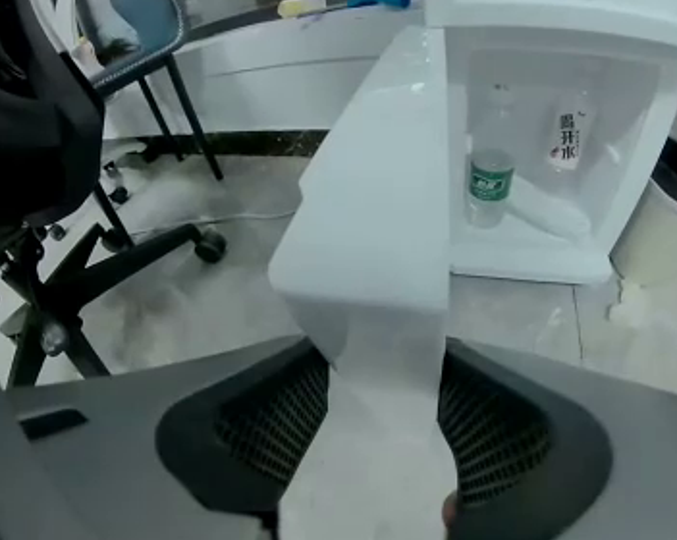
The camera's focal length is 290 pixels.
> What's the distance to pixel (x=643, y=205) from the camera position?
28.2 cm from the camera.
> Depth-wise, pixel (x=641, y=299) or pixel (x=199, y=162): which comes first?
Pixel (x=641, y=299) is closest.
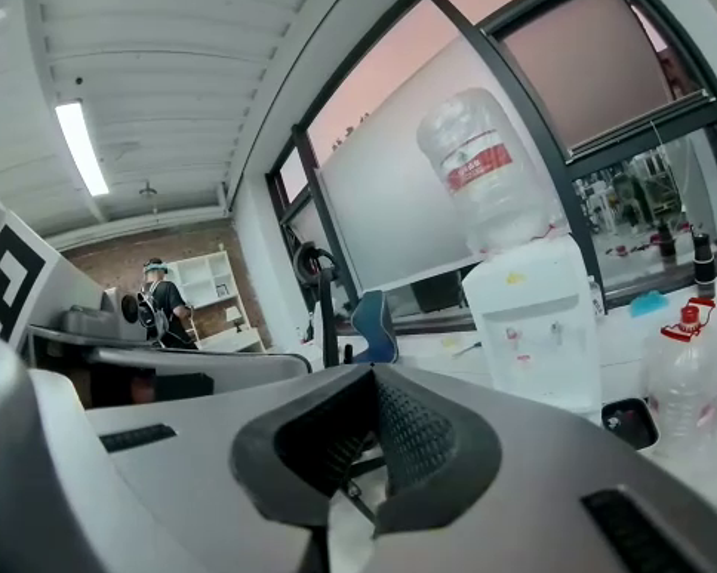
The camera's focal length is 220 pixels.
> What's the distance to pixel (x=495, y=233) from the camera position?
51.8 cm from the camera.
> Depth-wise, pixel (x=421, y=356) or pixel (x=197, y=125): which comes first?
Pixel (x=421, y=356) is closest.
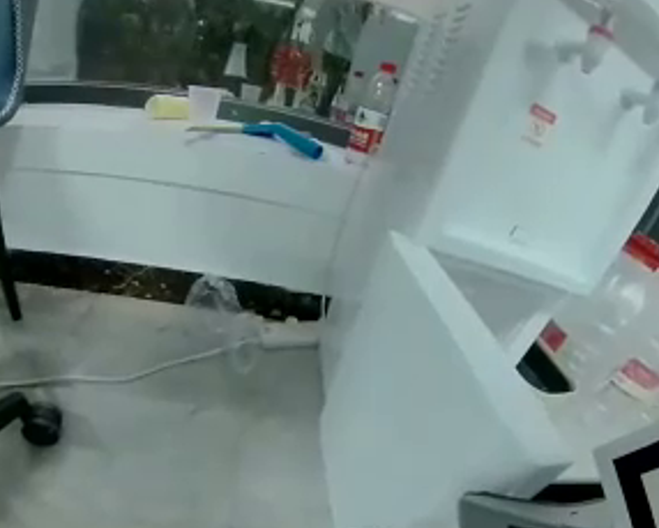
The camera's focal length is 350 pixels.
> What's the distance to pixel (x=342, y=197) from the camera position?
72.7 cm from the camera.
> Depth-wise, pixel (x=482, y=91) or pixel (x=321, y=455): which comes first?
Pixel (x=482, y=91) is closest.
